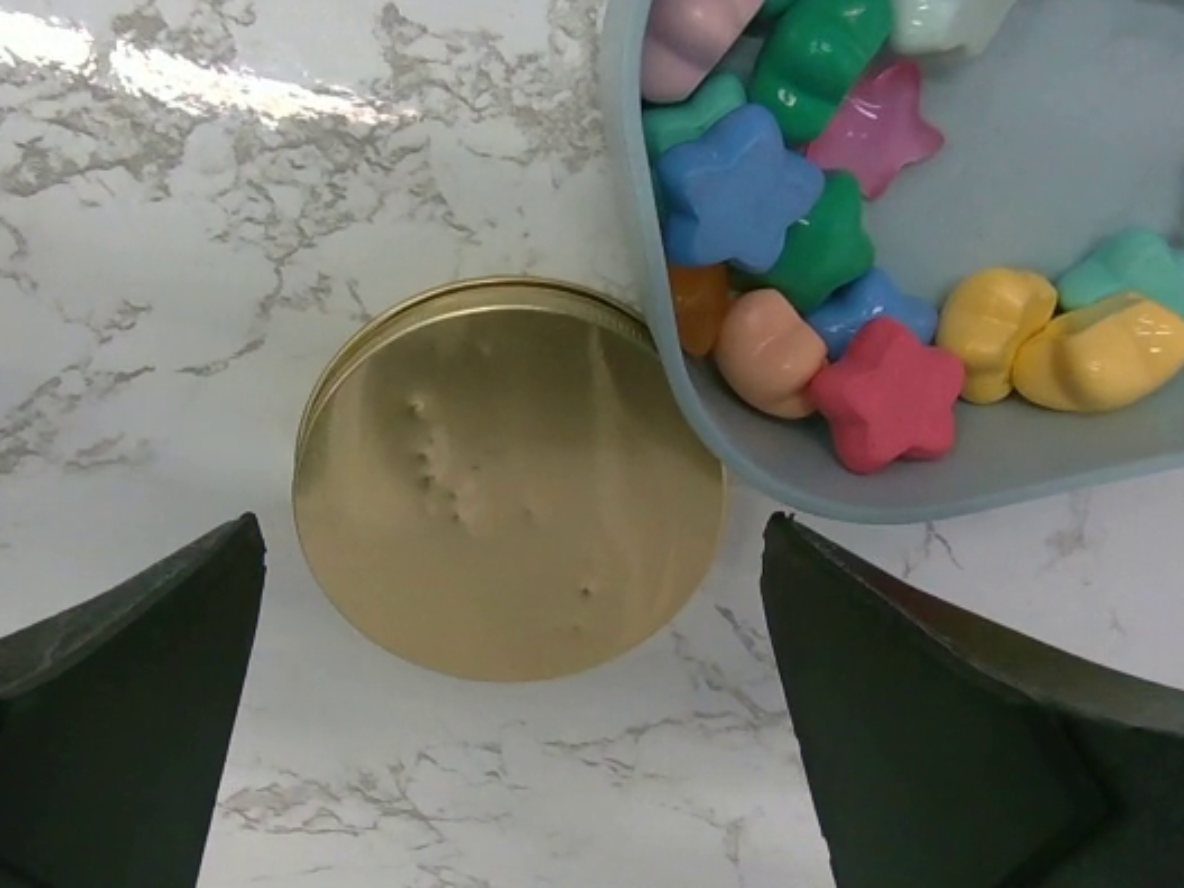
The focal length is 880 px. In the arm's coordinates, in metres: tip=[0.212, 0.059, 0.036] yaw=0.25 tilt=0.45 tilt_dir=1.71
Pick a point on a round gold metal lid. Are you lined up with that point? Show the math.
Round gold metal lid: at (507, 481)
Going straight down, the gripper lands at: (506, 515)
Error right in the picture ~ 0.001 m
Error up in the picture ~ 0.008 m
Picture right, in the arm's axes = (cos(yaw), sin(yaw)) = (cos(0.25), sin(0.25)) = (0.969, 0.247)
Picture up, in the arm's axes = (-sin(yaw), cos(yaw)) = (-0.247, 0.969)
Move = error right * picture right + error up * picture up = 0.001 * (0.969, 0.247) + 0.008 * (-0.247, 0.969) = (-0.001, 0.008) m
New position = tip + move = (0.212, 0.059) + (-0.001, 0.008) = (0.211, 0.067) m
Length of the move = sqrt((-0.001)**2 + 0.008**2) = 0.008 m
Lined up (within 0.02 m)? 0.008 < 0.02, so yes
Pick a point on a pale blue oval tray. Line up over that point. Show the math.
Pale blue oval tray: at (1131, 140)
Going straight down, the gripper lands at: (506, 515)
Error right in the picture ~ 0.107 m
Error up in the picture ~ 0.064 m
Picture right, in the arm's axes = (cos(yaw), sin(yaw)) = (cos(0.25), sin(0.25)) = (0.969, 0.247)
Picture up, in the arm's axes = (-sin(yaw), cos(yaw)) = (-0.247, 0.969)
Move = error right * picture right + error up * picture up = 0.107 * (0.969, 0.247) + 0.064 * (-0.247, 0.969) = (0.088, 0.088) m
New position = tip + move = (0.212, 0.059) + (0.088, 0.088) = (0.300, 0.147) m
Length of the move = sqrt(0.088**2 + 0.088**2) = 0.124 m
Already lined up (within 0.02 m)? 0.124 >= 0.02, so no
